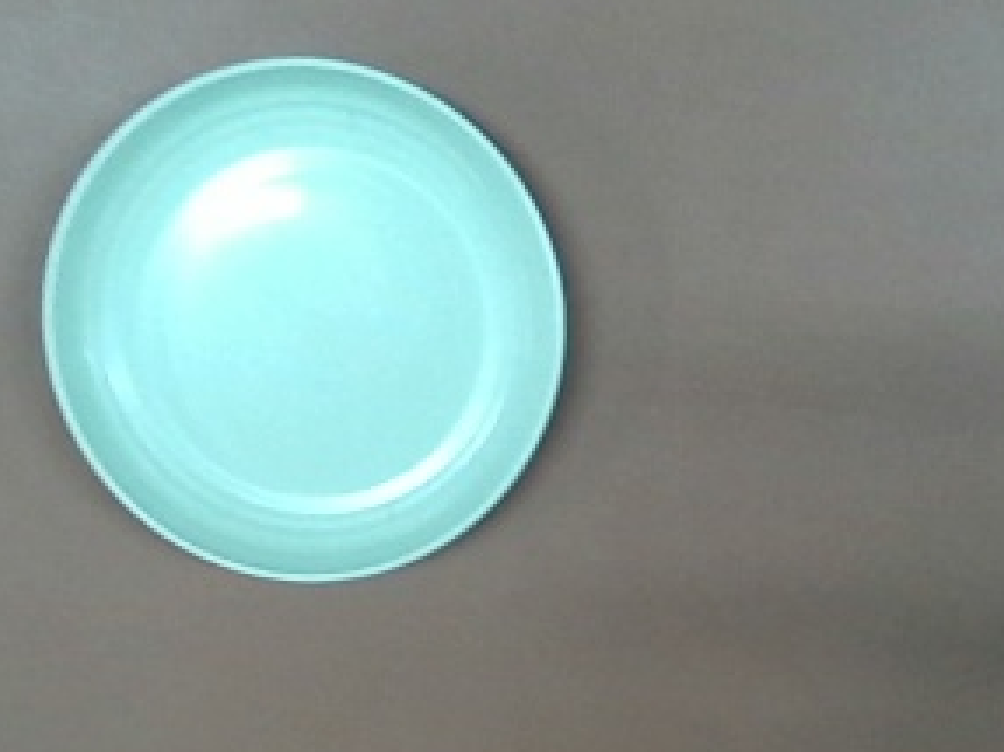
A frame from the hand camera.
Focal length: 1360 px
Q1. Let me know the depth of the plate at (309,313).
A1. 53.4 centimetres

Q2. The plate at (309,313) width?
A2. 19.9 centimetres

